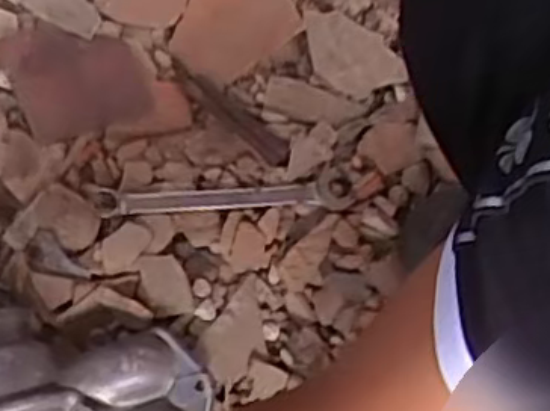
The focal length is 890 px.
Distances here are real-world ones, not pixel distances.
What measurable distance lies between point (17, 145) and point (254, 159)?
18.9 cm

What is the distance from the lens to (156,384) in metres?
0.638

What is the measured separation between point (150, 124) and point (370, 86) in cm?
18.9

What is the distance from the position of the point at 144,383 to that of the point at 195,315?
2.87 inches

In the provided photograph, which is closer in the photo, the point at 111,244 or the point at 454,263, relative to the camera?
the point at 454,263

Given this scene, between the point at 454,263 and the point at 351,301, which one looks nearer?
the point at 454,263

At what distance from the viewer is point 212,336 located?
68.1cm

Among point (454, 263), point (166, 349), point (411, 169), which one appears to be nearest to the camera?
point (454, 263)

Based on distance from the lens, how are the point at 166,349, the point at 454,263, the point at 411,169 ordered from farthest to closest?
1. the point at 411,169
2. the point at 166,349
3. the point at 454,263

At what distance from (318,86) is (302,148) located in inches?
2.31

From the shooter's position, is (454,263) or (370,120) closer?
(454,263)

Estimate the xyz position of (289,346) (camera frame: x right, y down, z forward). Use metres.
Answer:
(0.011, 0.108, 0.684)

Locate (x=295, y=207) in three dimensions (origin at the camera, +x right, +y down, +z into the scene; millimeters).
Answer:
(16, 2, 718)

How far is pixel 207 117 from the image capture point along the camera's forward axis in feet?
2.415

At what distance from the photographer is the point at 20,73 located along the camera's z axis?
27.90 inches

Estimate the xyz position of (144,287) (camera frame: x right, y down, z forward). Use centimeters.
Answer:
(-10.2, 6.5, 69.3)

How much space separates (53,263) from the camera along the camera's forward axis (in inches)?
27.00

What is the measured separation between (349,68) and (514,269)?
484 mm

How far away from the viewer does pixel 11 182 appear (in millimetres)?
689

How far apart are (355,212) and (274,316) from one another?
107 millimetres

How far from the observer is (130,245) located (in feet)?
2.273

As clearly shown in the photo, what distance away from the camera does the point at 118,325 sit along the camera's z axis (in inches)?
27.10

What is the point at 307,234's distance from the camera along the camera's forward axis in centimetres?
70.6
